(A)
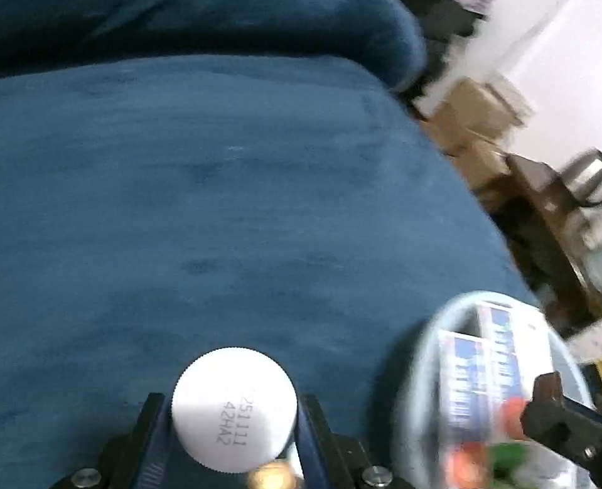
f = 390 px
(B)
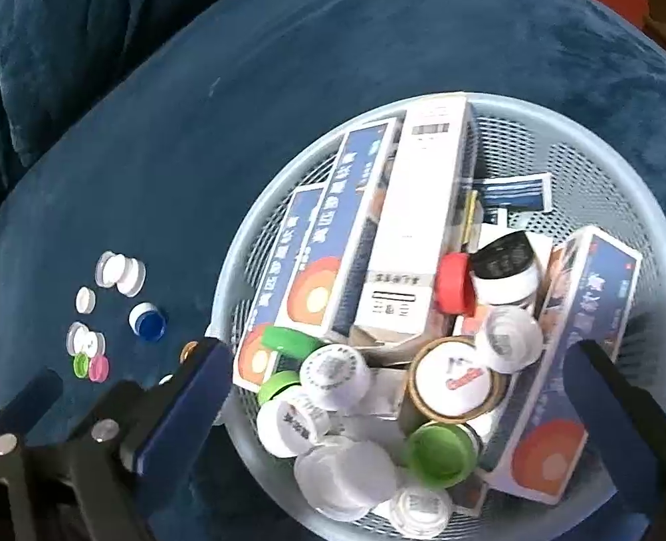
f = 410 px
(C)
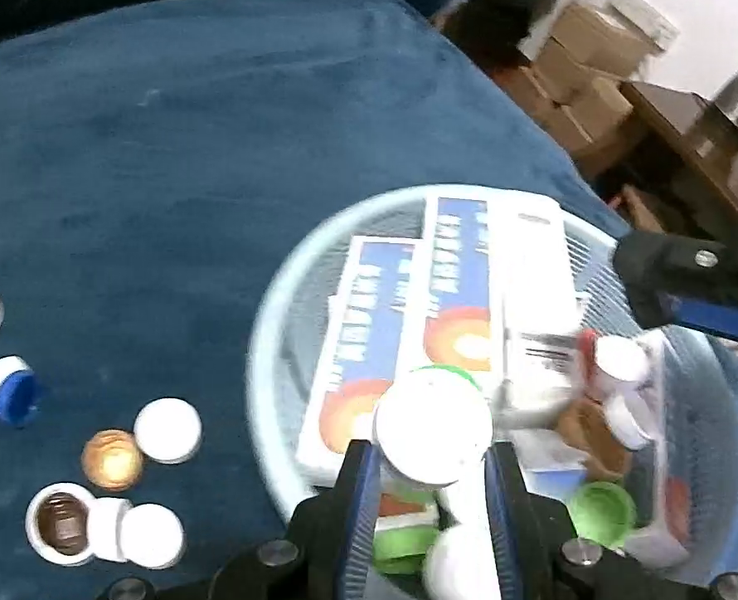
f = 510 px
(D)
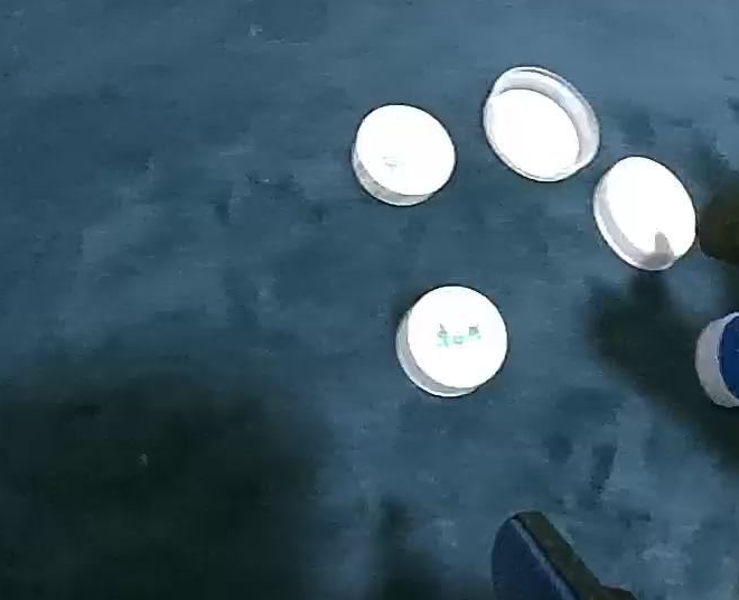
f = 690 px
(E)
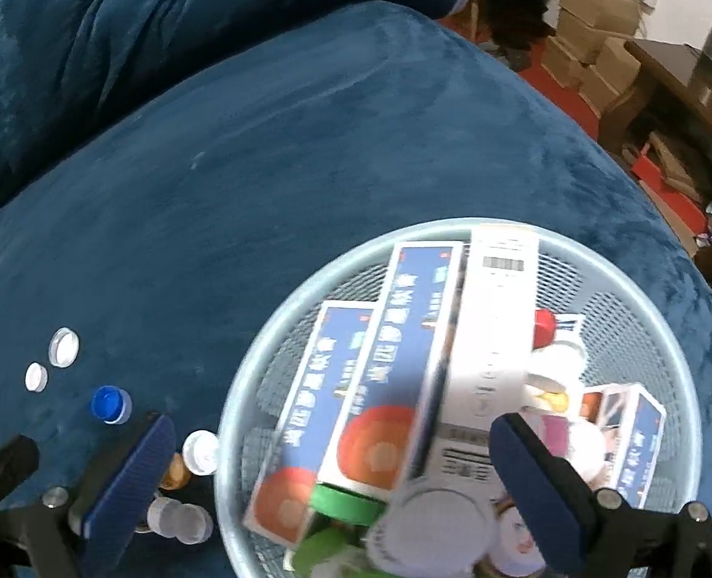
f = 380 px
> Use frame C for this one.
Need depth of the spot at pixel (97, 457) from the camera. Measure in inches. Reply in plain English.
Seen from the camera, the spot at pixel (97, 457) lies at a depth of 8.5 in.
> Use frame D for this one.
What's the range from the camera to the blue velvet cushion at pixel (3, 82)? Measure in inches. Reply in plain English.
Looking through the camera, the blue velvet cushion at pixel (3, 82) is about 7.3 in away.
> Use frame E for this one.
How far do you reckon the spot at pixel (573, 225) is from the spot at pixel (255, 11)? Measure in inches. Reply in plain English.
In the real scene, the spot at pixel (573, 225) and the spot at pixel (255, 11) are separated by 19.6 in, point to point.
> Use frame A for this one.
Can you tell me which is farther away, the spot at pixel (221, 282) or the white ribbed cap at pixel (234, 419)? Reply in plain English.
Of the spot at pixel (221, 282) and the white ribbed cap at pixel (234, 419), the one farther from the camera is the spot at pixel (221, 282).
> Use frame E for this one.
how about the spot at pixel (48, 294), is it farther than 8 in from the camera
Yes.
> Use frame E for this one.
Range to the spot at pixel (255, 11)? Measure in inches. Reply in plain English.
The distance between the camera and the spot at pixel (255, 11) comes out to 16.8 in.
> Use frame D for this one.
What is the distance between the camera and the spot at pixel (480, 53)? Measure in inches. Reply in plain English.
The z-distance from the camera to the spot at pixel (480, 53) is 9.2 in.
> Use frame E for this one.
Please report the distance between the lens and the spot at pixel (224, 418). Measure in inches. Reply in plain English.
The distance between the lens and the spot at pixel (224, 418) is 6.9 in.
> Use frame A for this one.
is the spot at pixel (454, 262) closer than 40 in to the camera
Yes.
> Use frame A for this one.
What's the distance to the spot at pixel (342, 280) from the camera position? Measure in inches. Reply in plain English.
From the look of it, the spot at pixel (342, 280) is 13.8 in from the camera.
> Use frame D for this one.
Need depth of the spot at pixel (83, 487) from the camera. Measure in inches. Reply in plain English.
The spot at pixel (83, 487) sits 6.1 in from the camera.
